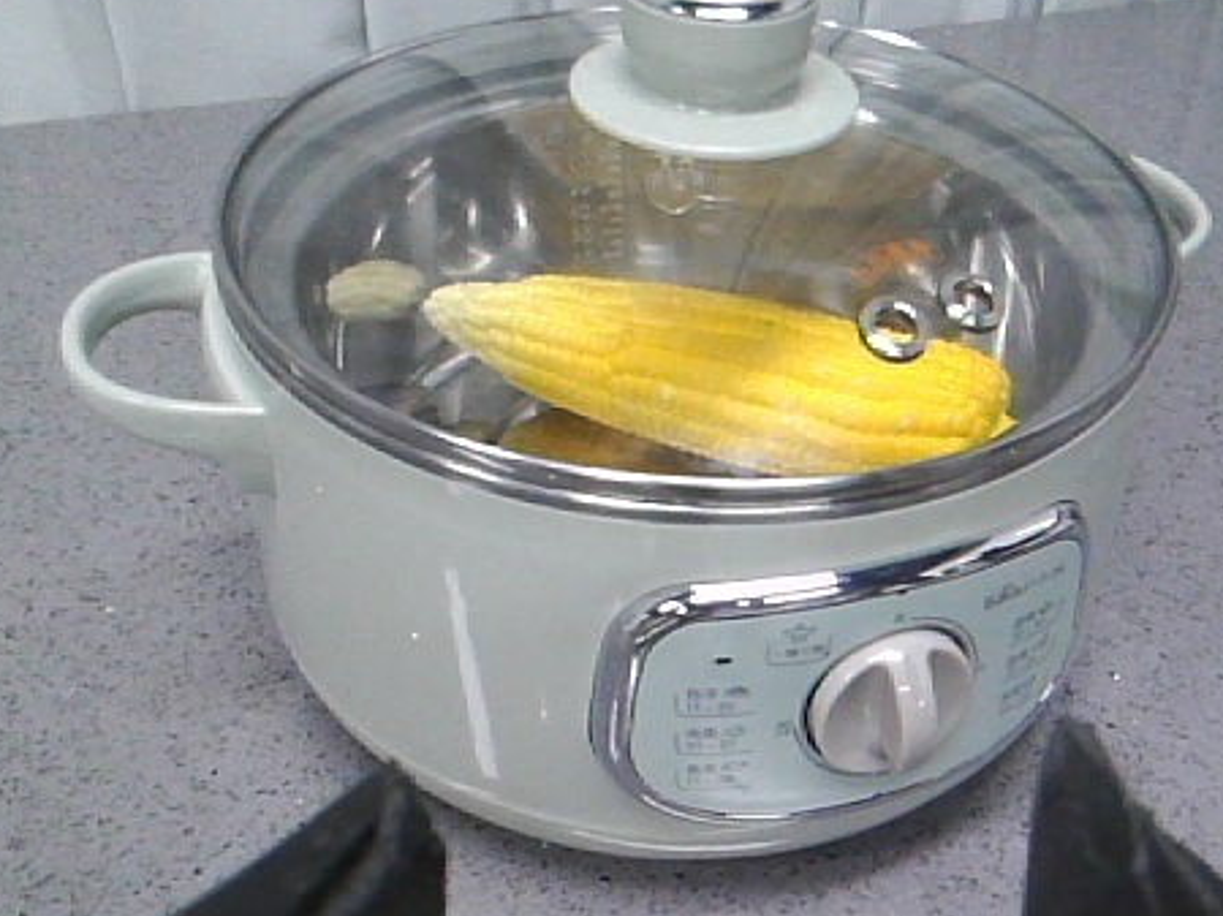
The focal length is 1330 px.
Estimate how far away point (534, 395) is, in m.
0.400
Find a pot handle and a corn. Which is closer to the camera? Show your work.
Pot handle: at (229, 430), depth ≈ 29.6 cm
Corn: at (724, 376), depth ≈ 37.4 cm
Comparison: 29.6 < 37.4
Answer: pot handle
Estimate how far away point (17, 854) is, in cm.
34.7
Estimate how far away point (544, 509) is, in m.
0.262
